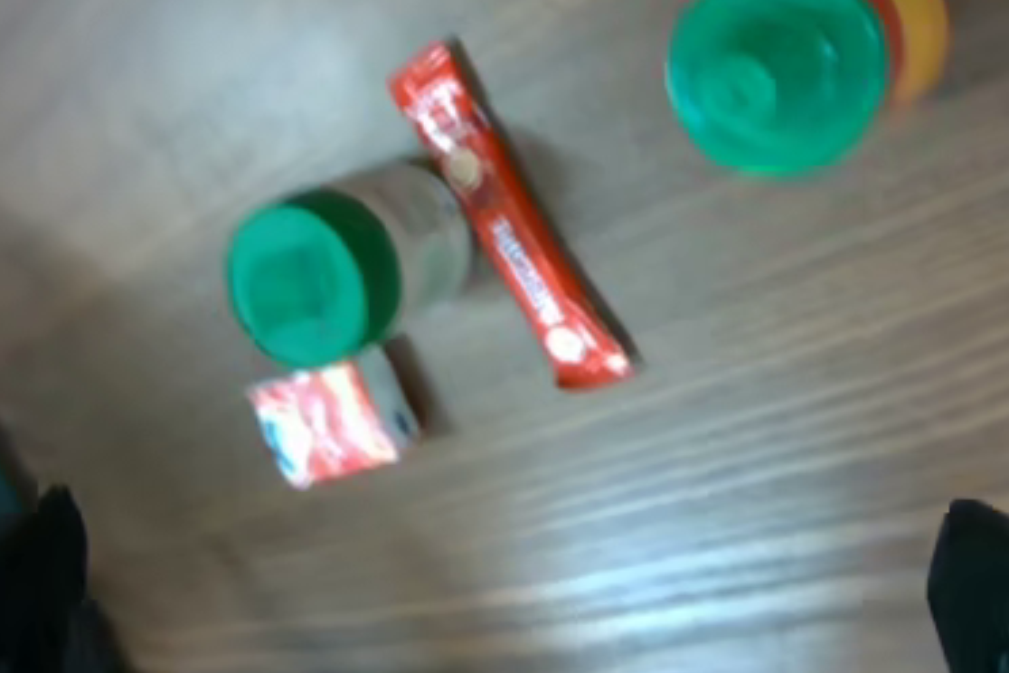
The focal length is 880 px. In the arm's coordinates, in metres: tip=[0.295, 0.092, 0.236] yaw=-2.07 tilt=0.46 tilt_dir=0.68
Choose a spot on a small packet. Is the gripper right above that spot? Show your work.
Small packet: pixel (446, 112)
Where the gripper would land: (803, 153)
Gap right in the picture ≈ -0.141 m
Gap up in the picture ≈ 0.006 m
Picture right, in the arm's axes = (cos(yaw), sin(yaw)) = (cos(-2.07), sin(-2.07)) = (-0.479, -0.878)
Picture up, in the arm's axes = (-sin(yaw), cos(yaw)) = (0.878, -0.479)
Move = gap right × picture right + gap up × picture up = -0.141 × (-0.479, -0.878) + 0.006 × (0.878, -0.479) = (0.073, 0.121) m
Goal = tip + move = (0.295, 0.092) + (0.073, 0.121) = (0.368, 0.213) m
Length of the move = √(0.073² + 0.121²) = 0.141 m
Lined up (within 0.02 m)? 0.141 ≥ 0.02, so no
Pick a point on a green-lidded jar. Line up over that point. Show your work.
Green-lidded jar: pixel (348, 256)
Where the gripper would land: (803, 153)
Gap right in the picture ≈ -0.138 m
Gap up in the picture ≈ -0.034 m
Picture right, in the arm's axes = (cos(yaw), sin(yaw)) = (cos(-2.07), sin(-2.07)) = (-0.479, -0.878)
Picture up, in the arm's axes = (-sin(yaw), cos(yaw)) = (0.878, -0.479)
Move = gap right × picture right + gap up × picture up = -0.138 × (-0.479, -0.878) + (-0.034) × (0.878, -0.479) = (0.036, 0.137) m
Goal = tip + move = (0.295, 0.092) + (0.036, 0.137) = (0.331, 0.229) m
Length of the move = √(0.036² + 0.137²) = 0.142 m
Lined up before moving (within 0.02 m)? 0.142 ≥ 0.02, so no
